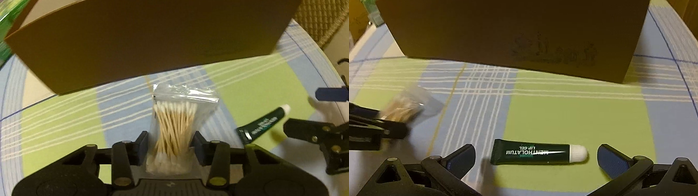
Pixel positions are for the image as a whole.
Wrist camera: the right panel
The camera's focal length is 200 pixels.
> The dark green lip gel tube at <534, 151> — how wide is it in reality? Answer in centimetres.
1.8 centimeters.
